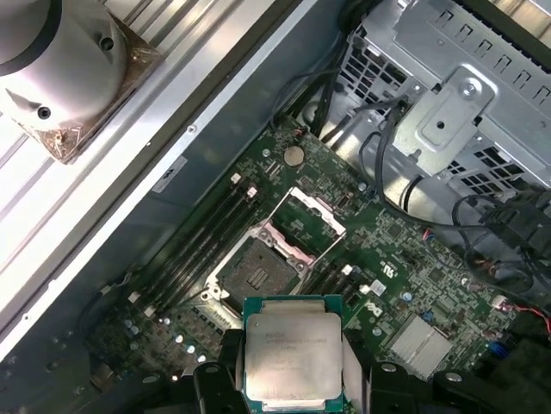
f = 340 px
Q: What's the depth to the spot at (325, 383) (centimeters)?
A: 15.0 centimetres
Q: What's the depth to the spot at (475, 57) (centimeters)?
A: 26.1 centimetres
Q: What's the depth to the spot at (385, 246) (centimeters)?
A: 33.4 centimetres
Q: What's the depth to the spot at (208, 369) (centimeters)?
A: 10.8 centimetres
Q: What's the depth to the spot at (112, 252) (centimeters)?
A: 24.8 centimetres
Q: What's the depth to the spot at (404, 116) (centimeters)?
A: 26.5 centimetres
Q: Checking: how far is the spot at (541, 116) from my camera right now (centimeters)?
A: 25.8 centimetres
